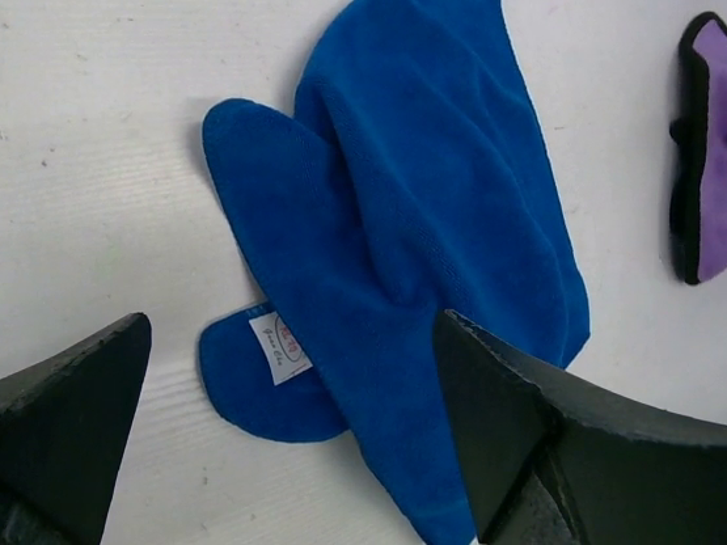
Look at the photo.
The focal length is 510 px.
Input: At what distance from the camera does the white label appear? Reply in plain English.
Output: Maybe 246 mm.
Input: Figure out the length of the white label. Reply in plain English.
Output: Looks like 32 mm.
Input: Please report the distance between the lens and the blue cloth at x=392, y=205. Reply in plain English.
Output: Roughly 243 mm from the viewpoint.
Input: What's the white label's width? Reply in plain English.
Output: That'd be about 16 mm.
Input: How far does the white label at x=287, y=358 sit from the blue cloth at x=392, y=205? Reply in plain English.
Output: They're about 89 mm apart.
